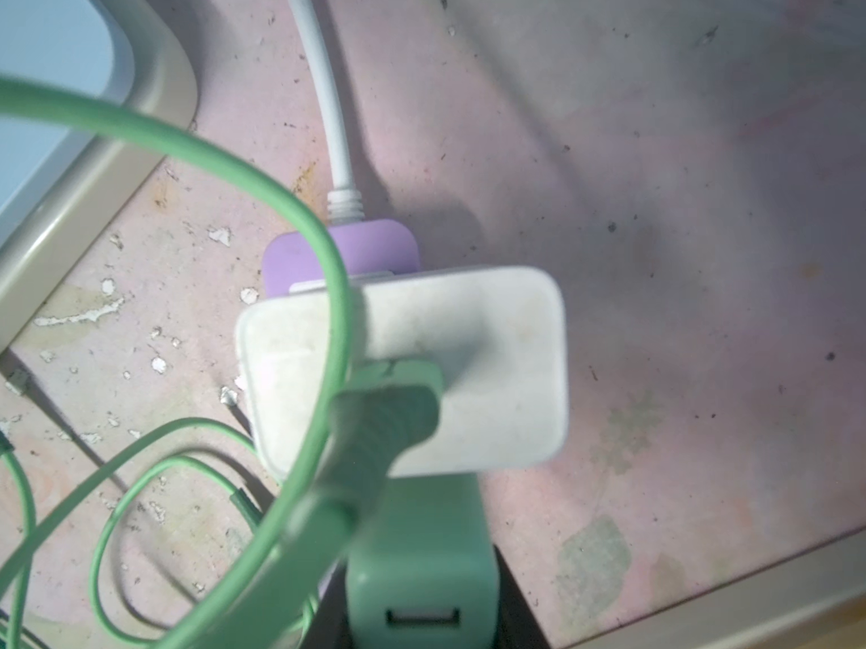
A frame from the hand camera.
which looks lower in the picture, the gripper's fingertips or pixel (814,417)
the gripper's fingertips
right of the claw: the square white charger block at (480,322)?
yes
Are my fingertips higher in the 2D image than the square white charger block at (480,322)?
no
